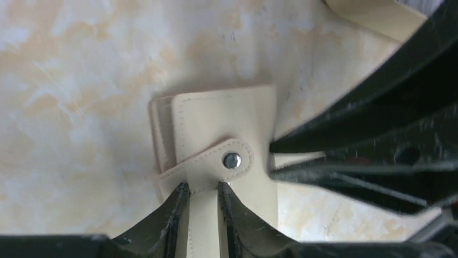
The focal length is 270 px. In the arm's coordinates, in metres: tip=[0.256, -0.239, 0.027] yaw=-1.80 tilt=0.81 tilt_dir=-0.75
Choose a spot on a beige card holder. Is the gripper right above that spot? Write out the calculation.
Beige card holder: pixel (216, 123)
Where the gripper would land: (201, 187)
Error right in the picture ~ 0.007 m
Error up in the picture ~ 0.035 m
Picture right, in the arm's axes = (cos(yaw), sin(yaw)) = (cos(-1.80), sin(-1.80)) = (-0.227, -0.974)
Picture up, in the arm's axes = (-sin(yaw), cos(yaw)) = (0.974, -0.227)
Move = error right * picture right + error up * picture up = 0.007 * (-0.227, -0.974) + 0.035 * (0.974, -0.227) = (0.033, -0.015) m
Goal = tip + move = (0.256, -0.239) + (0.033, -0.015) = (0.289, -0.254) m
Length of the move = sqrt(0.033**2 + (-0.015)**2) = 0.036 m
Lined up (within 0.02 m)? 0.036 >= 0.02, so no
